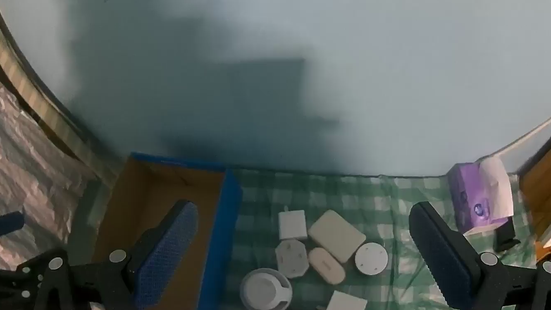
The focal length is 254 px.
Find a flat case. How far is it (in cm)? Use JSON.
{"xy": [337, 235], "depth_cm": 41.0}
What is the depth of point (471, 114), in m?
0.325
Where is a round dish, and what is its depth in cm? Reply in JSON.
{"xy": [267, 291], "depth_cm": 30.9}
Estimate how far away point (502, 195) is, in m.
0.356
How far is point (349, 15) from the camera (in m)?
0.236
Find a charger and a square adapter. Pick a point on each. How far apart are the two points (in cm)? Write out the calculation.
Charger: at (292, 225), depth ≈ 42.3 cm
Square adapter: at (345, 309), depth ≈ 34.3 cm
Offset across the image ≈ 15.6 cm
Depth offset = 42.3 - 34.3 = 8.0 cm
Straight-line distance = √(offset across the image² + depth offset²) = √(15.6² + 8.0²) = 17.5 cm
